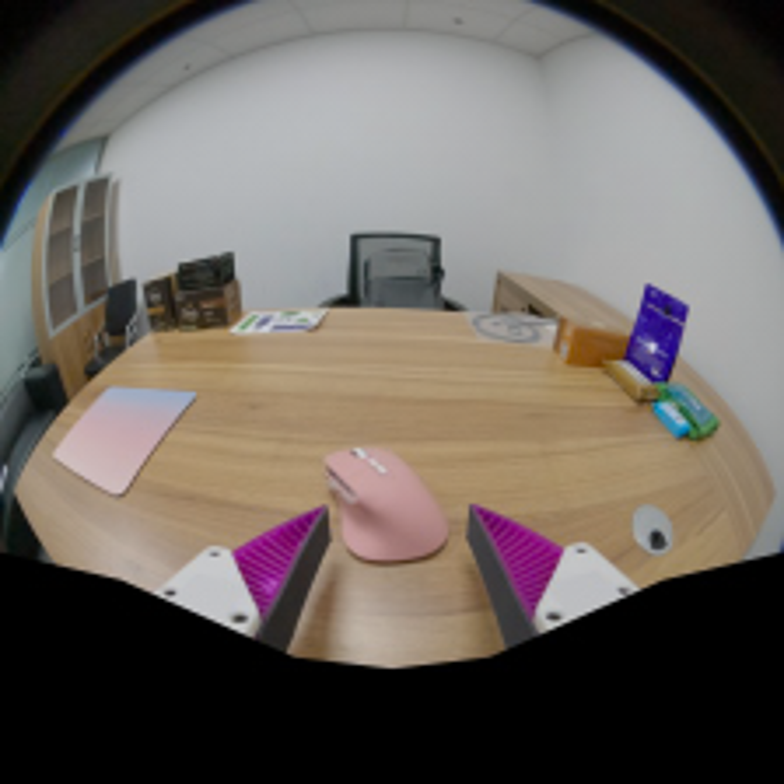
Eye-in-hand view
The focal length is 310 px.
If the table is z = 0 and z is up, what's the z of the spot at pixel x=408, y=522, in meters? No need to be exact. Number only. 0.02
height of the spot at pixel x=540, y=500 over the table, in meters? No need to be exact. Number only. 0.00
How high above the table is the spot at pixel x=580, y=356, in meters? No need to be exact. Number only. 0.02
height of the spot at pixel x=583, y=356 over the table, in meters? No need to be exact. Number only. 0.02
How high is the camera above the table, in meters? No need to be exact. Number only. 0.22
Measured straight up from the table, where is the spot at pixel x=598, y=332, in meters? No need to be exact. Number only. 0.07
